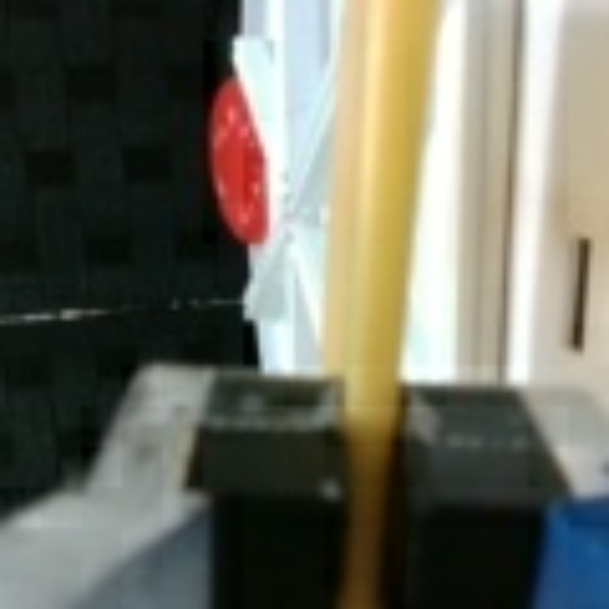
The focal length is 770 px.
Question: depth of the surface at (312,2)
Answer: 179 millimeters

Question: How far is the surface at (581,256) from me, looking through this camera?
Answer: 102 millimeters

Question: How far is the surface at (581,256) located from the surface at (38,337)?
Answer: 628 millimeters

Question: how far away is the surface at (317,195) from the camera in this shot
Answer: 178 millimeters

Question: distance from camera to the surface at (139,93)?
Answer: 596 millimeters

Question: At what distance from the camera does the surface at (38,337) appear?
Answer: 662 millimeters

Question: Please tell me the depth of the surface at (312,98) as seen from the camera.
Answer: 185 millimeters

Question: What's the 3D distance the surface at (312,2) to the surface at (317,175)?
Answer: 44 millimeters

